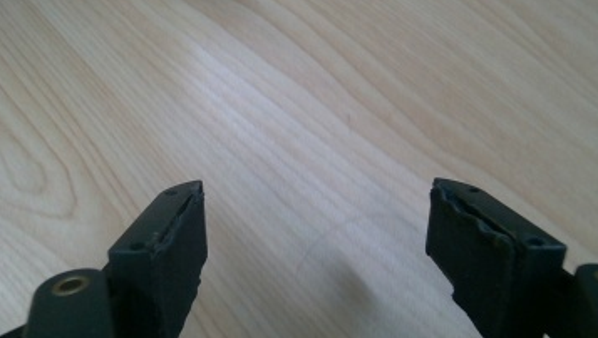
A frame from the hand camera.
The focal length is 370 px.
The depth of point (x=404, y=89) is 169 mm.
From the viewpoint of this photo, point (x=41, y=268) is 108 mm away.
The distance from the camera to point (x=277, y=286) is 119 mm.
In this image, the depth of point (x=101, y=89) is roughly 140 mm.
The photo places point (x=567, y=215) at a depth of 155 mm.
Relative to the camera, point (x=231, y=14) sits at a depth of 172 mm.
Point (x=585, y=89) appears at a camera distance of 193 mm.
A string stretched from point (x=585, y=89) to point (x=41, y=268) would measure 253 mm.
